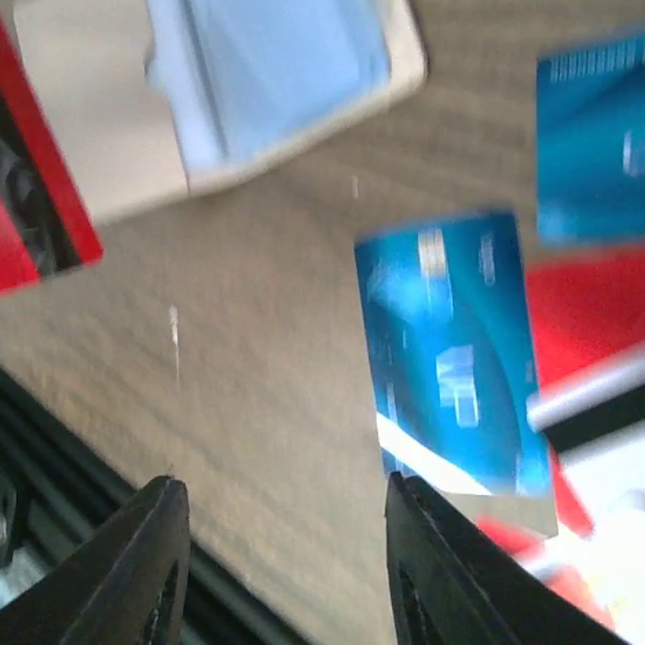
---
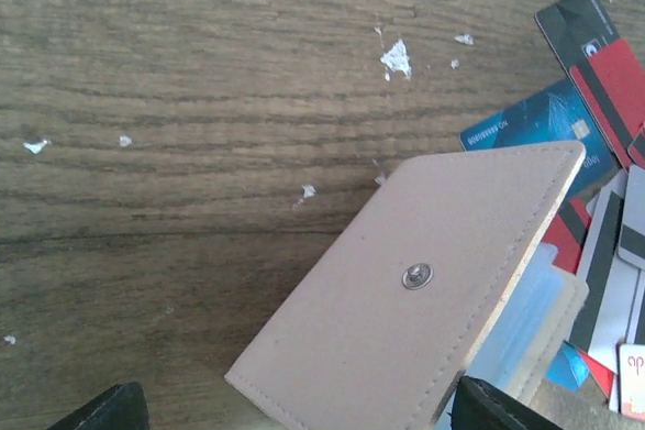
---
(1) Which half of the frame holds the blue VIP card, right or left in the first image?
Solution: right
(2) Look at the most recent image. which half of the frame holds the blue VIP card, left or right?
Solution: right
